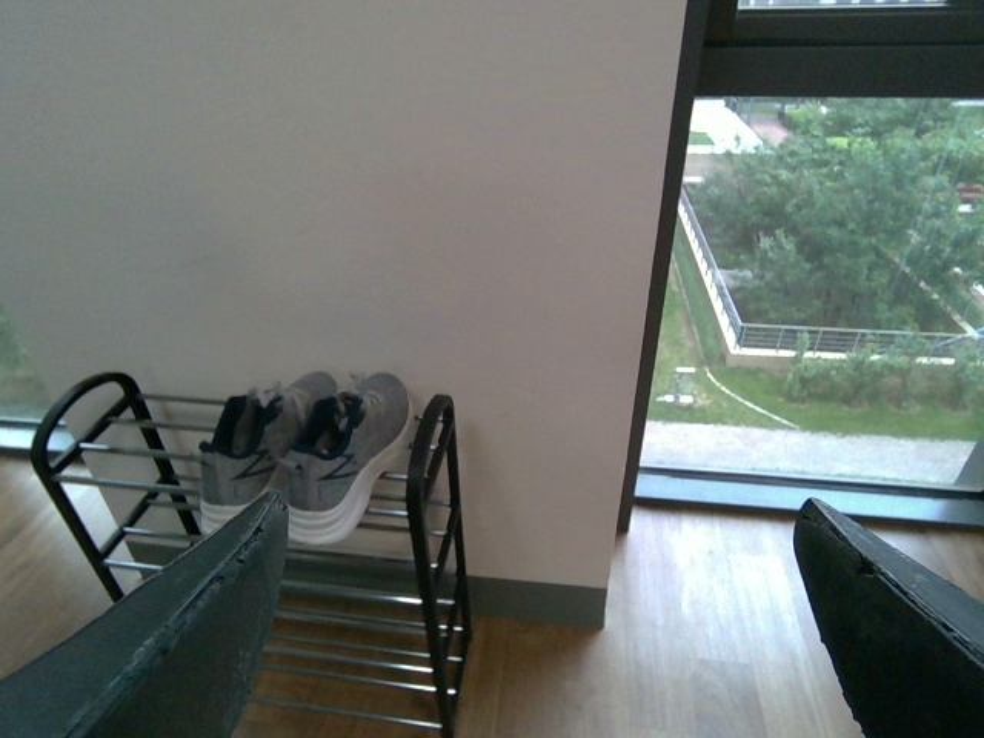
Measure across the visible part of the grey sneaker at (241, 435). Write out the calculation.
Physical size ~ 7.2 cm
Edges: (220, 420), (276, 460)
Apparent size = sqrt((276 - 220)**2 + (460 - 420)**2) = 69 px
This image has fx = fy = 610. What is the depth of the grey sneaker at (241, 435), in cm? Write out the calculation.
Distance from the camera = focal length * physical size / apparent size = 610 * 7.2 / 69 = 63.7 cm
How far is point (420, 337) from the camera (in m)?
0.704
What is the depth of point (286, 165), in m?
0.613
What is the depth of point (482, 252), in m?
0.637
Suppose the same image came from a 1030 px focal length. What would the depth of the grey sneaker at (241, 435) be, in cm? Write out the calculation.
Distance from the camera = focal length * physical size / apparent size = 1030 * 7.2 / 69 = 107.5 cm
